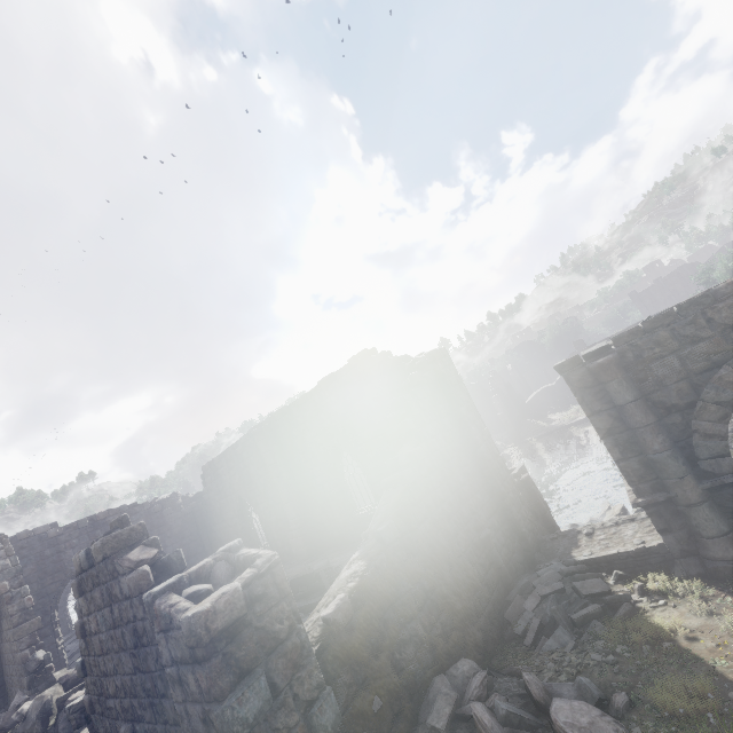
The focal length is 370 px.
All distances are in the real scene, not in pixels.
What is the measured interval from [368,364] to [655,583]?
34.3 feet

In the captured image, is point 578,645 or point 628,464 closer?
point 578,645

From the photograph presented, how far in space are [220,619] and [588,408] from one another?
916 cm

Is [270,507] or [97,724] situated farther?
[270,507]

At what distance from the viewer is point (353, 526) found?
52.6 ft

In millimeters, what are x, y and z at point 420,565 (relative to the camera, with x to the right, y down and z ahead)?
(1205, 4401, 8117)

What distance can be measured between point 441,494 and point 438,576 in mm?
2174

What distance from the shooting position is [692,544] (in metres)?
8.50

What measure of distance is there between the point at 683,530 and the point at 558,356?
70523 millimetres

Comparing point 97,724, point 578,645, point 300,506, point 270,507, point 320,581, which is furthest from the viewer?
point 270,507

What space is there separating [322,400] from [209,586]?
11.2 m

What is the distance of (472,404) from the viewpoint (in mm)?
13266

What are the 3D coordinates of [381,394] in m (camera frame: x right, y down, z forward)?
(0.61, 1.11, 14.56)

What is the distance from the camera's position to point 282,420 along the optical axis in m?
18.1

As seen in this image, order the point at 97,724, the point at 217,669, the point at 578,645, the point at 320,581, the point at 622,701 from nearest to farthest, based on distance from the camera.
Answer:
the point at 217,669
the point at 622,701
the point at 578,645
the point at 97,724
the point at 320,581

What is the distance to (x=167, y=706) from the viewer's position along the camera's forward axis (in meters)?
5.92

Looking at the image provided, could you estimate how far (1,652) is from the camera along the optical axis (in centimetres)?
1501

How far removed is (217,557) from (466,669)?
505cm

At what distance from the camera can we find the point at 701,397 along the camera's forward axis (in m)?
8.18

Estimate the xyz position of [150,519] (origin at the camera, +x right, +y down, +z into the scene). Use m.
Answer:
(-12.95, 9.17, 21.98)

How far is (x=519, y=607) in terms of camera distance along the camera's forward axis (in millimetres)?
9086

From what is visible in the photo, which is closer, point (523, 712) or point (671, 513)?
point (523, 712)

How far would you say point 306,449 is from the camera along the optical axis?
57.0ft
